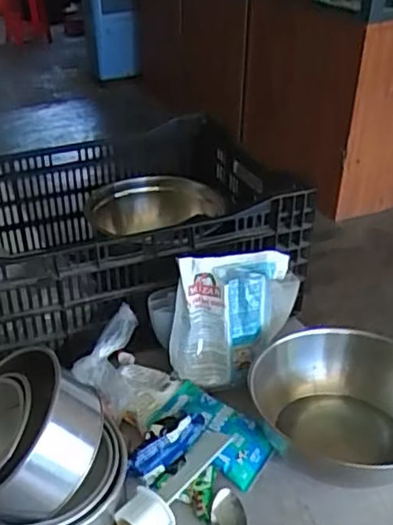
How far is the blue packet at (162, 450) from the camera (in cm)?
76.8
